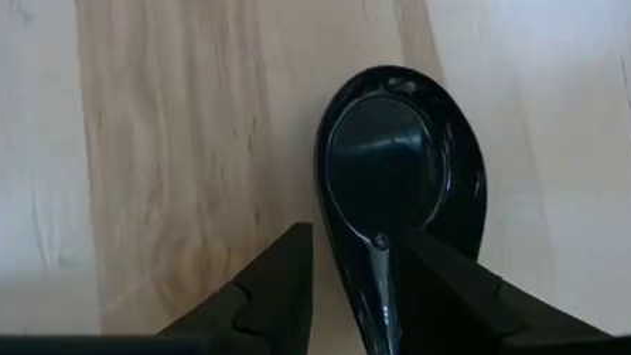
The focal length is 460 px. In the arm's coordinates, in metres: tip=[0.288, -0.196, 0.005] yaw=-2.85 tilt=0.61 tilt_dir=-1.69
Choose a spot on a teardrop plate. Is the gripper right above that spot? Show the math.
Teardrop plate: pixel (393, 184)
Where the gripper would land: (347, 248)
Gap right in the image ≈ 0.013 m
Gap up in the image ≈ 0.017 m
Image right, in the arm's axes = (cos(yaw), sin(yaw)) = (cos(-2.85), sin(-2.85)) = (-0.958, -0.287)
Image up, in the arm's axes = (-sin(yaw), cos(yaw)) = (0.287, -0.958)
Move = gap right × image right + gap up × image up = 0.013 × (-0.958, -0.287) + 0.017 × (0.287, -0.958) = (-0.008, -0.020) m
Goal = tip + move = (0.288, -0.196) + (-0.008, -0.020) = (0.280, -0.216) m
Length of the move = √((-0.008)² + (-0.020)²) = 0.022 m
Lined up (within 0.02 m)? 0.022 ≥ 0.02, so no
